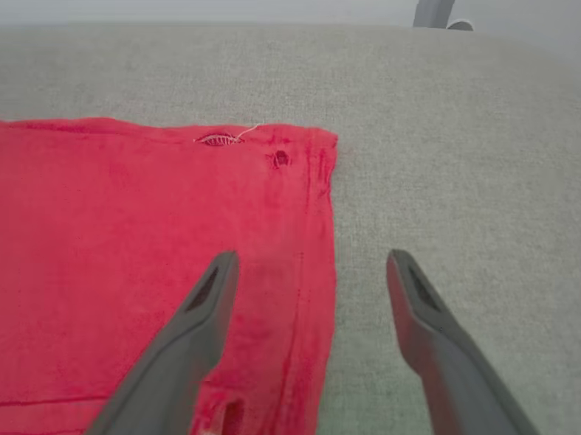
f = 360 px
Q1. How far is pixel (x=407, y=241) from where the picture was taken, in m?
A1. Maybe 0.194 m.

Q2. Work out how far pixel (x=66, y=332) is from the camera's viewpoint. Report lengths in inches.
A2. That's 6.6 in.

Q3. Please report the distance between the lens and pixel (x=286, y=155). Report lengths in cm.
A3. Estimated at 21.8 cm.

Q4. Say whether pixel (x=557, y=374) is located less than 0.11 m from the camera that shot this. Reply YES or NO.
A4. NO

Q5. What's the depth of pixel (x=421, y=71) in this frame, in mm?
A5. Its depth is about 281 mm.

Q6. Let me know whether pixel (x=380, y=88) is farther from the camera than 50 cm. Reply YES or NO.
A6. NO

